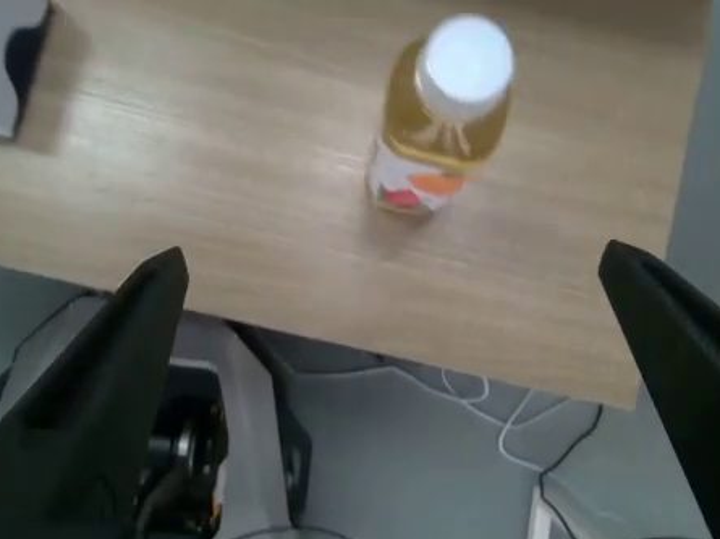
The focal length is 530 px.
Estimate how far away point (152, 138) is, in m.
0.388
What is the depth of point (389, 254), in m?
0.391
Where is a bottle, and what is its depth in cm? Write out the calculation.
Location: (445, 112)
Edges: (386, 101), (503, 129)
Apparent span = sqrt((503 - 386)^2 + (129 - 101)^2) = 120 px
True span ≈ 5.7 cm
Depth = focal length * true span / apparent span = 530 * 5.7 / 120 = 25.2 cm
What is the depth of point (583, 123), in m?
0.406
